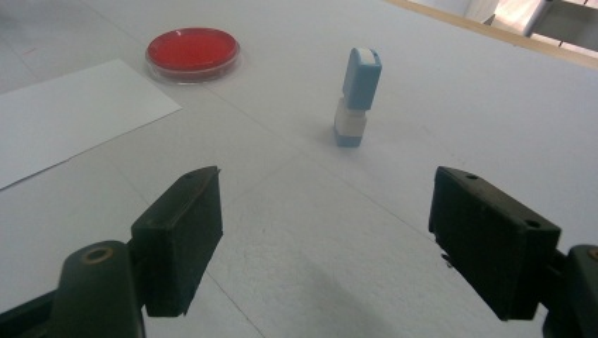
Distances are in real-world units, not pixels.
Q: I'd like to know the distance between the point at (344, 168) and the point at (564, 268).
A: roughly 13.7 cm
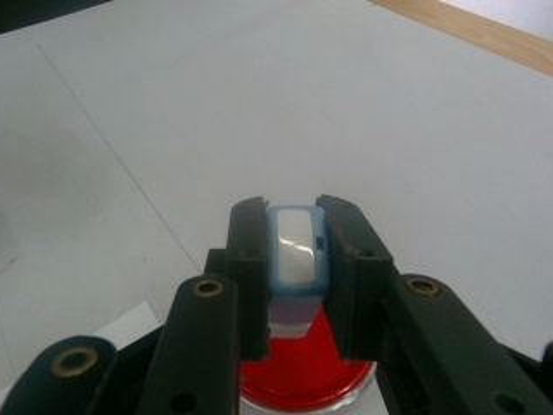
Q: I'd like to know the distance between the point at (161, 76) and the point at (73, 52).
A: roughly 9.8 cm
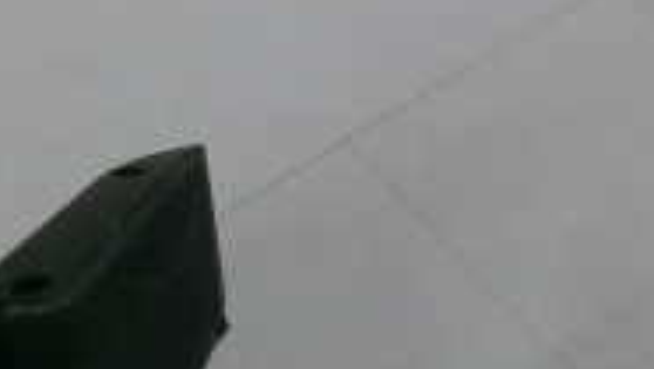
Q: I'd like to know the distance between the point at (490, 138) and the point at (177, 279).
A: roughly 10.9 cm
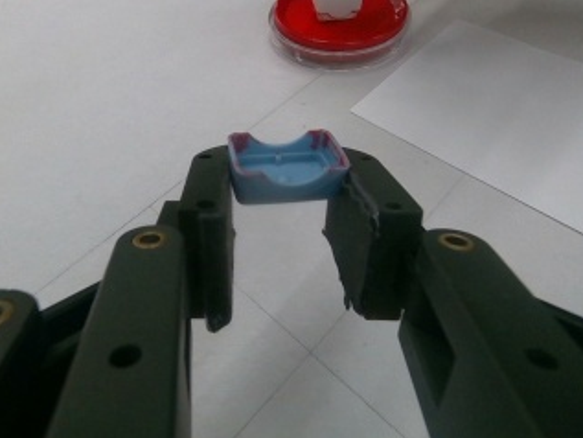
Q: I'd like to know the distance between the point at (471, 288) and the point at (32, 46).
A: roughly 29.1 cm
